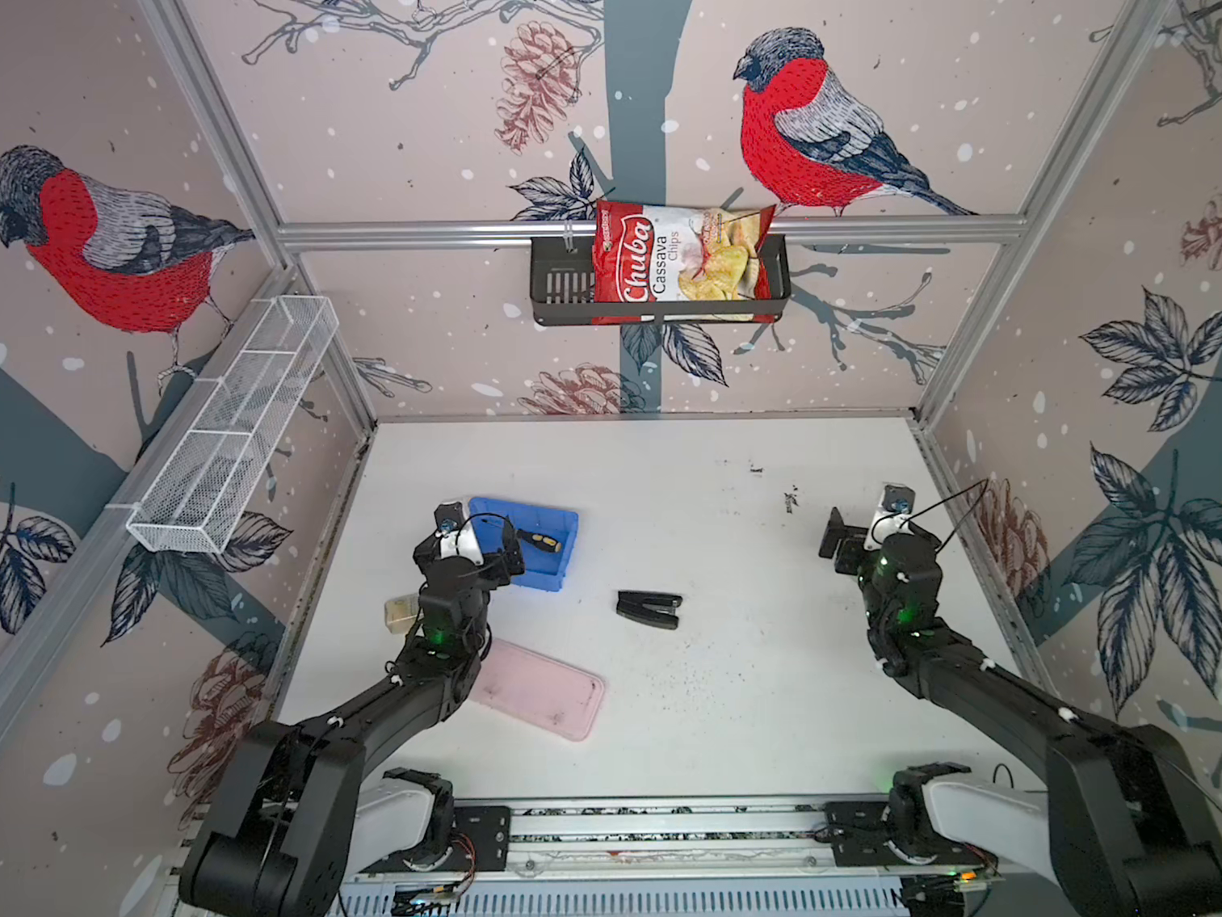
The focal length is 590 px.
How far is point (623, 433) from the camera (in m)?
1.25
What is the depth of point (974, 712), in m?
0.56
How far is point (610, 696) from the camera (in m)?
0.87
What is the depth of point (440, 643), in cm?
68.2
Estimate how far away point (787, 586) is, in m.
1.04
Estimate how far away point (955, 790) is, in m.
0.61
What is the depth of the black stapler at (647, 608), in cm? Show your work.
Physical size: about 9.8 cm
Endpoints: (617, 603), (677, 614)
Size in pixels = sqrt((677 - 617)^2 + (614 - 603)^2) = 61 px
Depth = focal length * physical size / size in pixels = 590 * 9.8 / 61 = 94.8 cm
